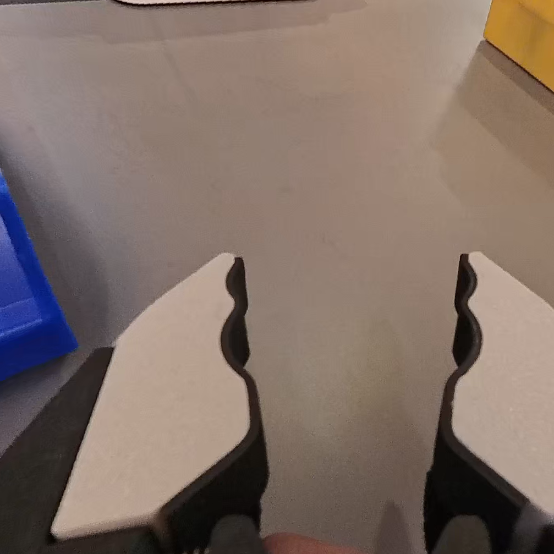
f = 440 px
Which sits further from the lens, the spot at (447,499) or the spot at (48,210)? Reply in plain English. That would be the spot at (48,210).
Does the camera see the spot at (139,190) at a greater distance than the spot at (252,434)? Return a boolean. True
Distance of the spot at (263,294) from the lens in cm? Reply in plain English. 25.6 cm or so.
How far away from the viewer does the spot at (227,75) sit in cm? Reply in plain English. I'd say 39.8 cm.
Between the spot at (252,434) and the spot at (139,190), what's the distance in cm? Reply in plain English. About 25.9 cm.
